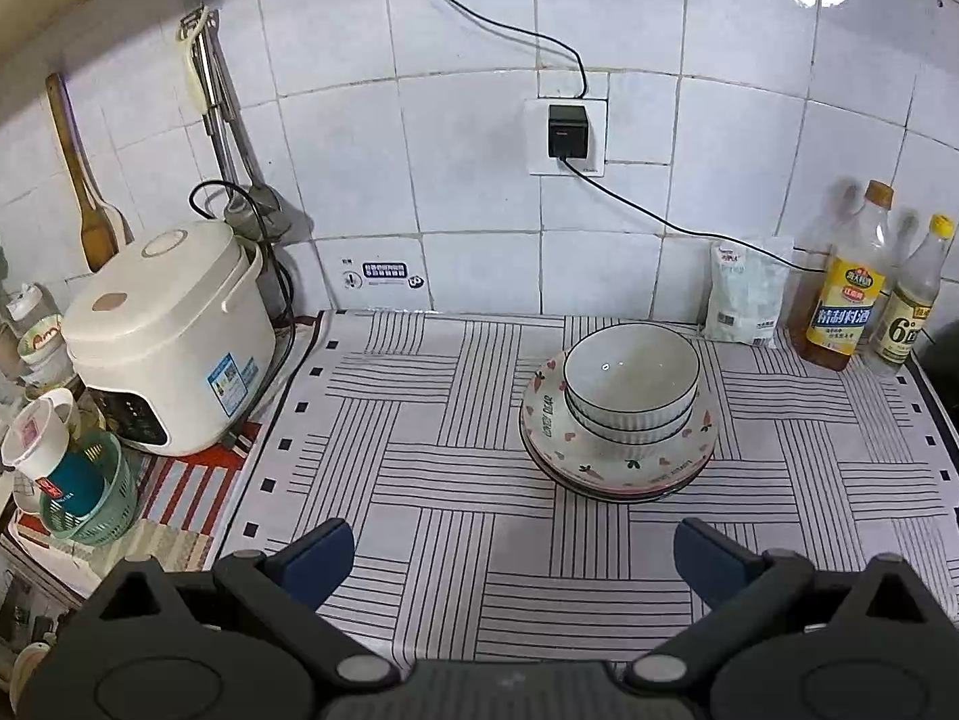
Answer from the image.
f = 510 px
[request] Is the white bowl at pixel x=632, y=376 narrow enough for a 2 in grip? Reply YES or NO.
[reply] NO.
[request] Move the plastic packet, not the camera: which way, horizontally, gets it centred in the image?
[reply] Left.
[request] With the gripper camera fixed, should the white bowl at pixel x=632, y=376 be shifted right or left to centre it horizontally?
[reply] Left.
